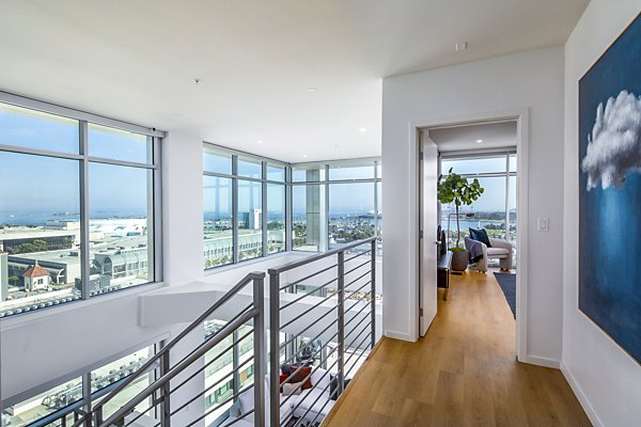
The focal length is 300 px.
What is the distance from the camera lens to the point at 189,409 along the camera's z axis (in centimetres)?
534

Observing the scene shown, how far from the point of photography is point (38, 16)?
6.69 ft

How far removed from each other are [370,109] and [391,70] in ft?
3.85

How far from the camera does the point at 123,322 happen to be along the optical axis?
4.33m

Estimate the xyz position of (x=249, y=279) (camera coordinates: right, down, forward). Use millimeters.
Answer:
(-309, 285, 1309)

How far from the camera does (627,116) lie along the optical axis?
1.39 m

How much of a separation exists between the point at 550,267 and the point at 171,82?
12.7 feet

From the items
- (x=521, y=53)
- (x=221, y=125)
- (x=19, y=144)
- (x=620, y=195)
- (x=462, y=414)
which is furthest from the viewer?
(x=221, y=125)

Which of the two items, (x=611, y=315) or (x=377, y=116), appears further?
(x=377, y=116)

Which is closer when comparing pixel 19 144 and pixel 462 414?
pixel 462 414

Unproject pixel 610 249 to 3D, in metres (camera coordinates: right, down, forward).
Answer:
(1.48, 0.18, 1.54)

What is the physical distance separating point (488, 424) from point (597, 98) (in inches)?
78.6

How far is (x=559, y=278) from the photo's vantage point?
235 centimetres

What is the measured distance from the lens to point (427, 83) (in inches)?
109

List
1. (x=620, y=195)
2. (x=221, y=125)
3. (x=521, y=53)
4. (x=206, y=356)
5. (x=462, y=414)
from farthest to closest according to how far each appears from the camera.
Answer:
(x=206, y=356) > (x=221, y=125) > (x=521, y=53) > (x=462, y=414) > (x=620, y=195)

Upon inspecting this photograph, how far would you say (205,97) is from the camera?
138 inches

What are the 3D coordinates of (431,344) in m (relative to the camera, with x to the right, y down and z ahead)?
(1.03, 1.22, 2.80)

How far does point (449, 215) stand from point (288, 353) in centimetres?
471

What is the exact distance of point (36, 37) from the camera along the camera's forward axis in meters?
2.27

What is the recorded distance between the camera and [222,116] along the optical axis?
4250 millimetres

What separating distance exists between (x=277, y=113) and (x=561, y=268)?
3.54 meters

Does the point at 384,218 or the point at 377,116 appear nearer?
the point at 384,218

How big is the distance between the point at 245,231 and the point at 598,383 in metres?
6.37
